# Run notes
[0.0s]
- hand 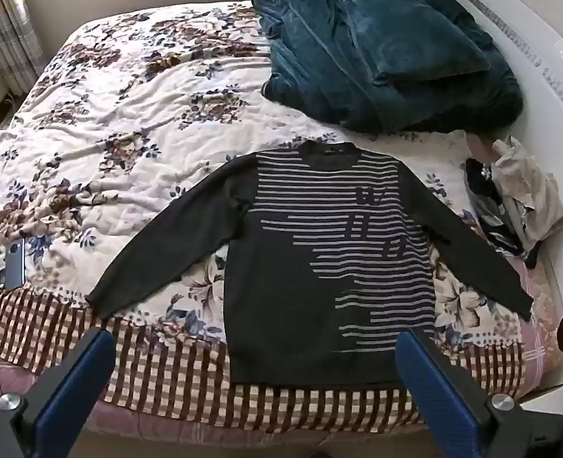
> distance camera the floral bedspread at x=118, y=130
87.0 centimeters
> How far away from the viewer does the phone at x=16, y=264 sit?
65.0 centimeters
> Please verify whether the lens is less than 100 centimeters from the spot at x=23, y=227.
Yep
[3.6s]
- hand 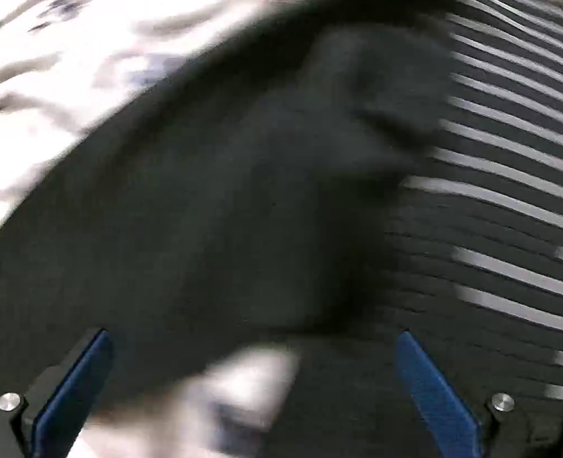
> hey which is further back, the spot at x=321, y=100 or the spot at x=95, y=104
The spot at x=95, y=104
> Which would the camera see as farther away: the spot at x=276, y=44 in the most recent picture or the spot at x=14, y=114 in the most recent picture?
The spot at x=14, y=114 in the most recent picture
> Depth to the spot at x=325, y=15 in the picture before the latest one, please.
95.2 centimeters
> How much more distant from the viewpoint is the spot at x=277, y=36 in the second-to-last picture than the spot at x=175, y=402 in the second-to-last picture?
52.3 centimeters
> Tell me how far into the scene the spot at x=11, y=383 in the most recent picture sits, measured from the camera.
14.1 centimeters
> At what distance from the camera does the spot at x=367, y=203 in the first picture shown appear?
73.1 centimeters
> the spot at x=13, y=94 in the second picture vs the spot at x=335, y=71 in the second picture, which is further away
The spot at x=13, y=94 in the second picture
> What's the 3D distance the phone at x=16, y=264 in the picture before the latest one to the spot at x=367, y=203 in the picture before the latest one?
85.0 centimeters
